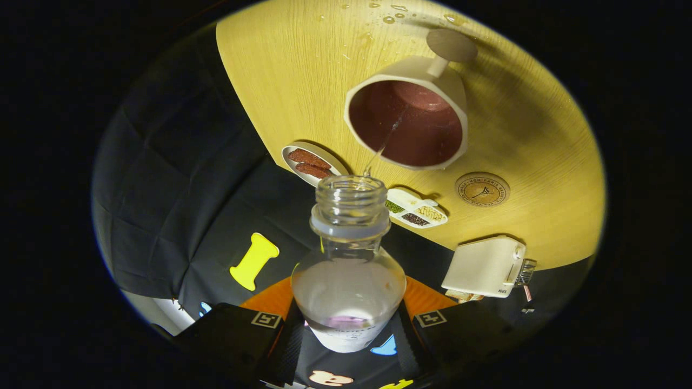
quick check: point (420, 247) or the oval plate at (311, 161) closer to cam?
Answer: the oval plate at (311, 161)
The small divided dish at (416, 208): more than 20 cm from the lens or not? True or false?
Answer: true
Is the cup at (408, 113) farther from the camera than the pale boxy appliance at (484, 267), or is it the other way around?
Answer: the pale boxy appliance
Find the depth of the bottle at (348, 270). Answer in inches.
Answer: around 3.4 in
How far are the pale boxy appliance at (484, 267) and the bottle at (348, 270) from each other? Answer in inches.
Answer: around 14.7 in
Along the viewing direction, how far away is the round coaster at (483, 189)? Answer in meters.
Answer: around 0.237 m
